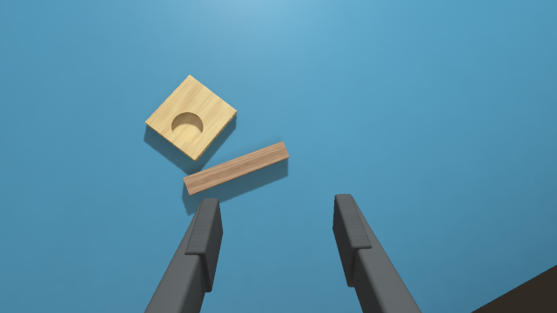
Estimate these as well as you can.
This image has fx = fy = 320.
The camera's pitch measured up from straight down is 15 deg.
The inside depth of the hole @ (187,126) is 0.6cm.
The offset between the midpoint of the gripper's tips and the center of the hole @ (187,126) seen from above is 12.9cm.
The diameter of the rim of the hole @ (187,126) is 3.6cm.
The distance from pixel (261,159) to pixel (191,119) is 9.6cm.
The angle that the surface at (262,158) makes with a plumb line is 90 deg.
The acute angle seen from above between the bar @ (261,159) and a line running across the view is 23 deg.
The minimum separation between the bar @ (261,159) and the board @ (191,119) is 1.4cm.
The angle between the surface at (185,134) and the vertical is 90 deg.
